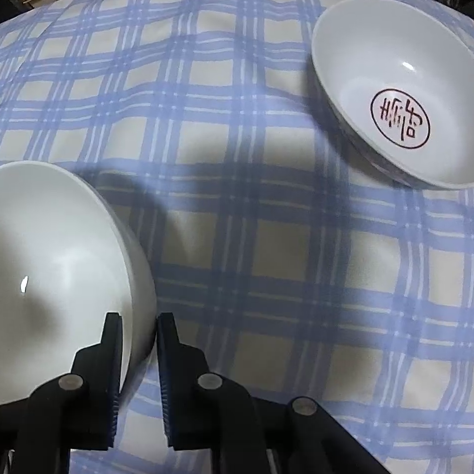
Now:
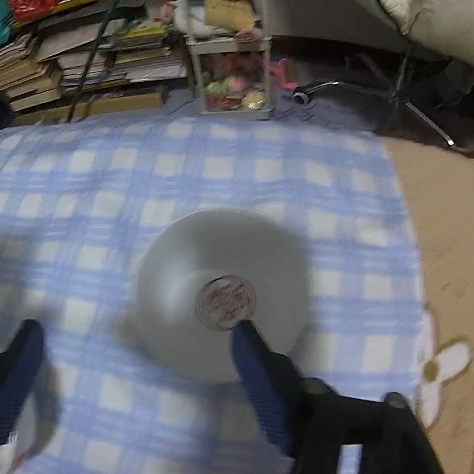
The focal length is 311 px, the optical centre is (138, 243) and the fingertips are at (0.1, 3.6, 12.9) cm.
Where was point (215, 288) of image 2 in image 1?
[382, 101]
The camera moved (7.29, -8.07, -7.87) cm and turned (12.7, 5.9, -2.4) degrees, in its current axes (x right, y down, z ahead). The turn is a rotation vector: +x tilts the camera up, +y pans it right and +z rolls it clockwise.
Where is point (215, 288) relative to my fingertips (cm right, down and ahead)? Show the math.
Match in image 1: (382, 101)
Lens distortion: too large to triangulate
Depth ~ 22.9 cm
Right of the camera ~ 5.9 cm
Down from the camera ~ 3.4 cm
Offset = (right, down, depth) - fingertips = (5.9, 3.4, 22.9) - (0.1, 3.6, 12.9) = (5.8, -0.2, 10.0) cm
Between the fingers? no
